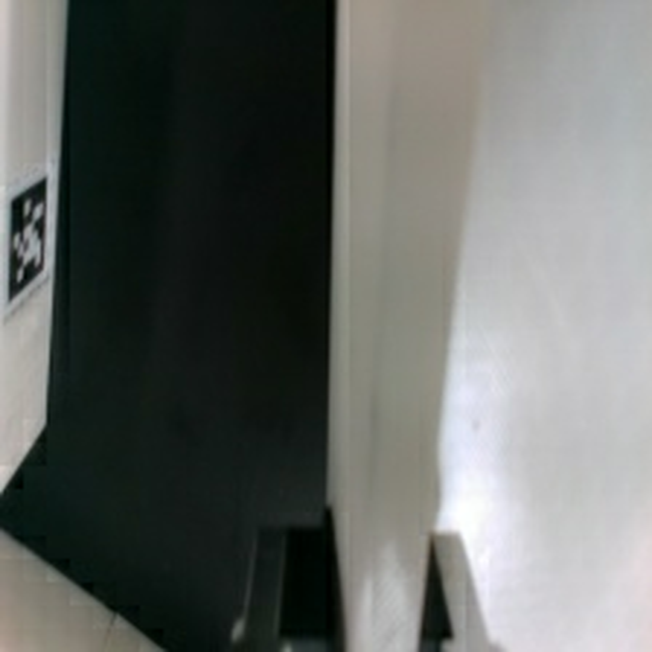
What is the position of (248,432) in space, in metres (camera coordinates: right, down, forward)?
(-0.033, 0.025, 0.183)

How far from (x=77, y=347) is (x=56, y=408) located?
1.9 centimetres

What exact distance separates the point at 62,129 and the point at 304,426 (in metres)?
0.105

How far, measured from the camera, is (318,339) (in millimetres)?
173

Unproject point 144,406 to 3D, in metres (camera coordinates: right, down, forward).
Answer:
(-0.073, 0.019, 0.181)

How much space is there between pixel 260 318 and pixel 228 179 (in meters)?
0.031

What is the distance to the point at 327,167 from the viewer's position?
139 mm

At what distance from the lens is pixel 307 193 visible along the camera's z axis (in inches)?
6.37

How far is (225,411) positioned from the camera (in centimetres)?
18.1

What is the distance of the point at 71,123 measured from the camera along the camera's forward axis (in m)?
0.160

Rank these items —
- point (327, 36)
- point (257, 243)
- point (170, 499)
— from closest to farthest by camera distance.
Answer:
point (327, 36)
point (257, 243)
point (170, 499)

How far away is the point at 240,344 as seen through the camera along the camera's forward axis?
6.91 inches

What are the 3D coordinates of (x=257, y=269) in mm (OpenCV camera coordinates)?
(-27, -11, 169)

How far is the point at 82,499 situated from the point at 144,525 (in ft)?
0.083

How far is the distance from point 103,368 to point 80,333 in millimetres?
11

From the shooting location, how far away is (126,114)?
159mm

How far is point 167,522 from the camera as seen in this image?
0.630 ft

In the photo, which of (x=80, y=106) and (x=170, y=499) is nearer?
(x=80, y=106)

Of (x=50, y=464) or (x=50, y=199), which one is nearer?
(x=50, y=199)

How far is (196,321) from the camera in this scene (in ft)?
0.571

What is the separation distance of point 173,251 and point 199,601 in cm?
8.8

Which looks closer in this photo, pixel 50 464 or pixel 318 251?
pixel 318 251

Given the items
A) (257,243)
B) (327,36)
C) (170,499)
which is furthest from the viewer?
(170,499)
